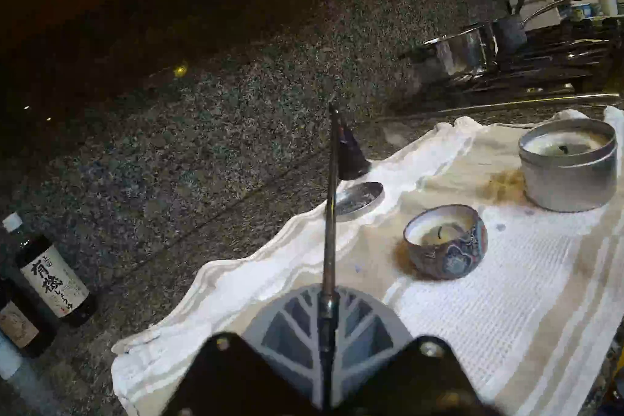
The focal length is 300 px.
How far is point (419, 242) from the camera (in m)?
0.23
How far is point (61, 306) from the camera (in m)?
0.39
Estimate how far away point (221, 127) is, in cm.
59.5
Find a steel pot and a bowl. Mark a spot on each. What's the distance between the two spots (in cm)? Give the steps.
Steel pot: pixel (568, 157), depth ≈ 20.0 cm
Bowl: pixel (454, 256), depth ≈ 20.0 cm
Difference in the image plane ≈ 11.6 cm
Depth difference = 20.0 - 20.0 = 0.0 cm
Distance = √(difference in the image plane² + depth difference²) = √(11.6² + 0.0²) = 11.6 cm
